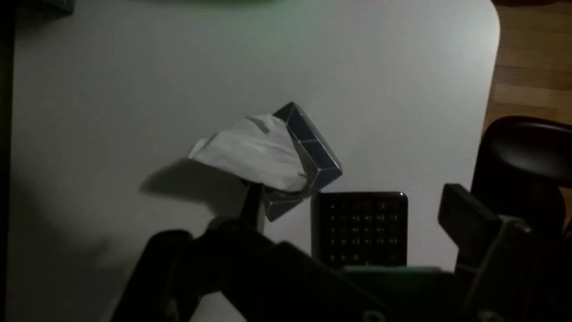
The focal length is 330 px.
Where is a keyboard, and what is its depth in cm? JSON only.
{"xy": [362, 230], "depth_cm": 51.6}
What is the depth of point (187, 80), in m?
0.55
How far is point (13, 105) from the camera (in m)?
0.59
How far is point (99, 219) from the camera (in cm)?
60.0
